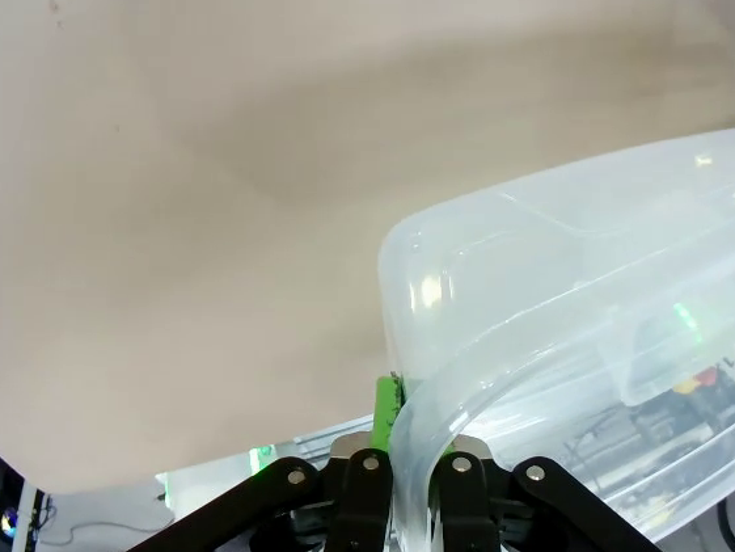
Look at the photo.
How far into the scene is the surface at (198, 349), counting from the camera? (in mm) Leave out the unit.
367

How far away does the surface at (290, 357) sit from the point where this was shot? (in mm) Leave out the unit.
391

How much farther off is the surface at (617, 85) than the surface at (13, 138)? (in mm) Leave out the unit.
66

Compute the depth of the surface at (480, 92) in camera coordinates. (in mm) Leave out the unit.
294

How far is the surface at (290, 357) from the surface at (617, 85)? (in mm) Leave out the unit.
342

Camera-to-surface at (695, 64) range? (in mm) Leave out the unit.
304

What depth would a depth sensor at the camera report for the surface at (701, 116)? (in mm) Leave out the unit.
333

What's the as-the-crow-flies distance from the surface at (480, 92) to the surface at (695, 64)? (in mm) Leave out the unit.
207

